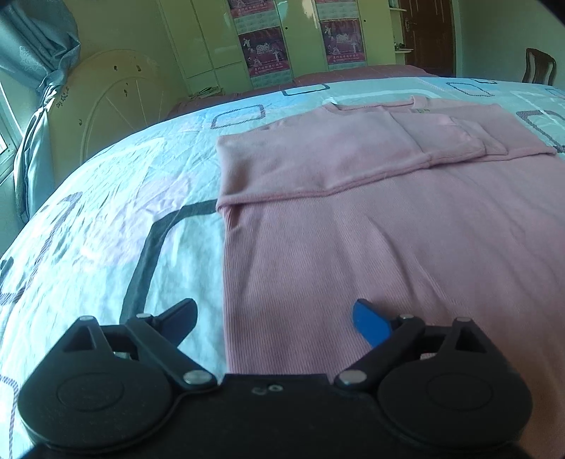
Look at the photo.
Depth comparison of point column 322, row 116 and point column 437, row 140: the farther is point column 322, row 116.
Seen from the camera, of point column 249, row 127 and point column 128, row 121 the further one is point column 128, row 121.
A string stretched from point column 344, row 234 to point column 437, row 140 would measure 0.202m.
Of point column 344, row 234 and point column 442, row 141, the one with the larger depth is point column 442, row 141.
In camera coordinates, point column 187, row 143 has a depth of 0.415m.
From point column 322, row 116 to point column 128, row 121 it is 1.167m.
